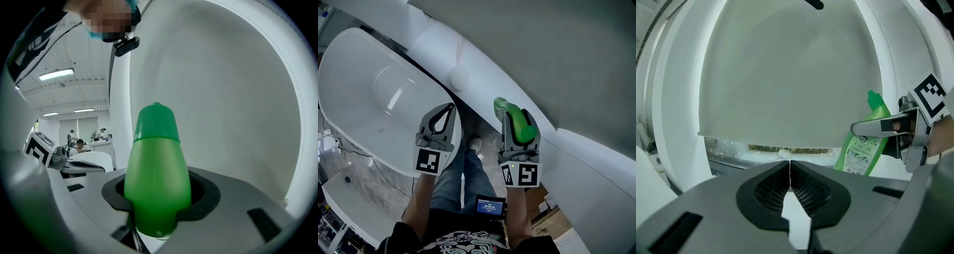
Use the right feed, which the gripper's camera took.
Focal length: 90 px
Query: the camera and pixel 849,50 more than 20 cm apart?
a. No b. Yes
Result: b.
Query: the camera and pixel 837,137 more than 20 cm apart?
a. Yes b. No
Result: a.
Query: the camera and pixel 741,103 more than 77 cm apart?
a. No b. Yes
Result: a.
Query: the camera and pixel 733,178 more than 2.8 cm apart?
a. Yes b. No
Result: a.
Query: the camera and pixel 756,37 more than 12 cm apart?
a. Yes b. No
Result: a.
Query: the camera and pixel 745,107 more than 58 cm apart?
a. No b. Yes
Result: a.
